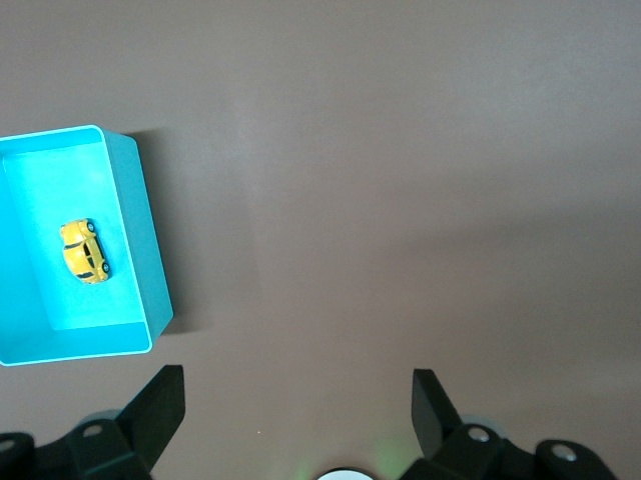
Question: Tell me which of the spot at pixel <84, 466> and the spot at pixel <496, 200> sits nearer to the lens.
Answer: the spot at pixel <84, 466>

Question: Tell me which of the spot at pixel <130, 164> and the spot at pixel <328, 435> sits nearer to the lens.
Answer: the spot at pixel <130, 164>

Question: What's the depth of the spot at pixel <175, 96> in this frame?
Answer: roughly 57.8 cm

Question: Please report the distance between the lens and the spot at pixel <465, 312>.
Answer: roughly 63.0 cm

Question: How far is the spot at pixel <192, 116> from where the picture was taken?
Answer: roughly 58.3 cm

